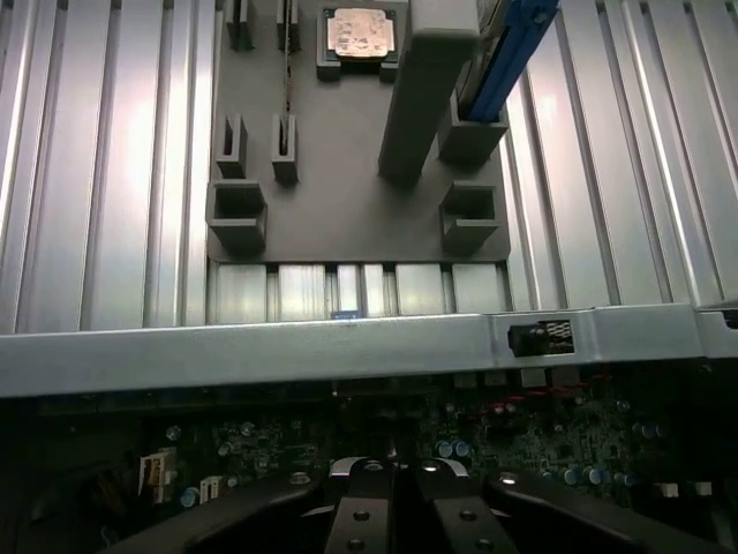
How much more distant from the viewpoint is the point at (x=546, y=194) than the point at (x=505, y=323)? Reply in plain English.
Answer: Depth difference is 207 mm.
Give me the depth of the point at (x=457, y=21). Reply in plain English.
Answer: Estimated at 193 mm.
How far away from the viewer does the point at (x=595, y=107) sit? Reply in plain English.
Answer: About 364 mm.
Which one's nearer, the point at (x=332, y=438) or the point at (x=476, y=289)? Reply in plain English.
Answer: That would be the point at (x=332, y=438).
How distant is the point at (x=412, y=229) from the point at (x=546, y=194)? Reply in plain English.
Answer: Approximately 109 mm.
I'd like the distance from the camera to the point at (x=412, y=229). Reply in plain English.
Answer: Looks like 321 mm.
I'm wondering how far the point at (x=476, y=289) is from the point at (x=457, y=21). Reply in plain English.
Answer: My estimate is 174 mm.
